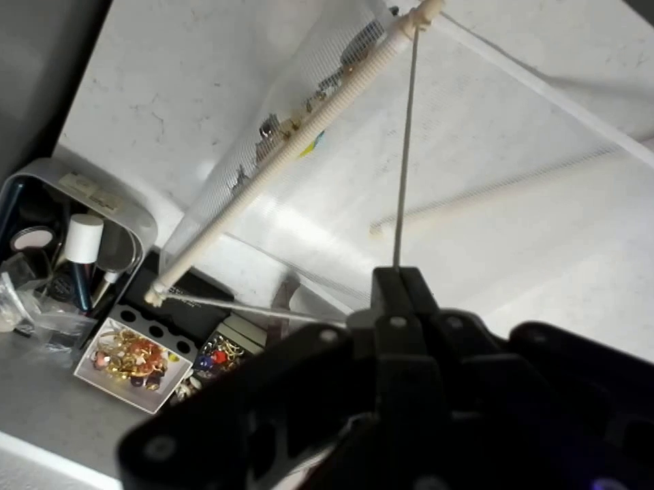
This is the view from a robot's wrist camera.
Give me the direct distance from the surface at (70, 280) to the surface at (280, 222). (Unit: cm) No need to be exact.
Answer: 23 cm
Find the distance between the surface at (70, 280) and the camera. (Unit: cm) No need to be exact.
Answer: 53 cm
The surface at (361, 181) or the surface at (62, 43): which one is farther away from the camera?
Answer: the surface at (361, 181)
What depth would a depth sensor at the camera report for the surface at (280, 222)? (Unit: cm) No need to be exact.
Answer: 54 cm
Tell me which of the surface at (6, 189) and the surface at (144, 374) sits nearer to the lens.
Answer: the surface at (6, 189)
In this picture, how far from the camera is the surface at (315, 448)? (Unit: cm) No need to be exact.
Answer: 12 cm
